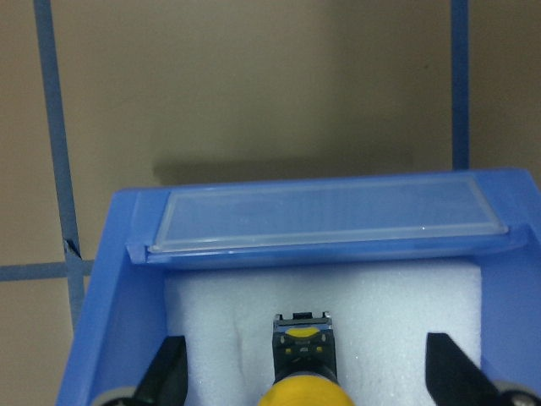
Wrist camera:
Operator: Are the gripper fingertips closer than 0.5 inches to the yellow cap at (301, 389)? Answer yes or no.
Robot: No
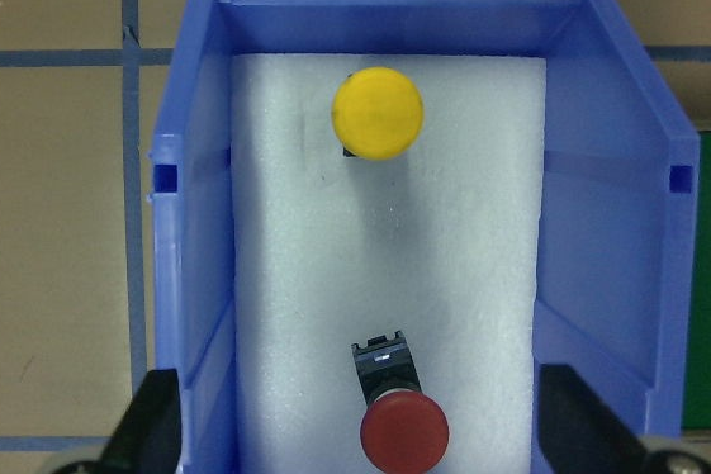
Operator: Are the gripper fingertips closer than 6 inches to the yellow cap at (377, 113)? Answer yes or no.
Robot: Yes
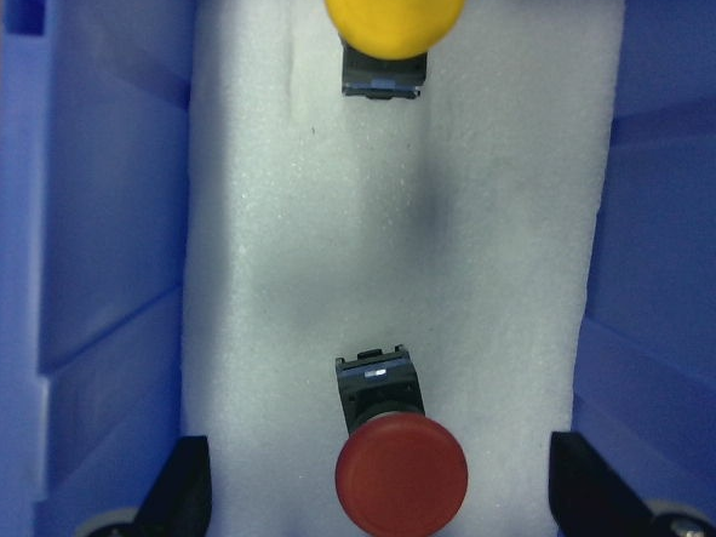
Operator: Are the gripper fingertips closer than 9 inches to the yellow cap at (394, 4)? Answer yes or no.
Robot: Yes
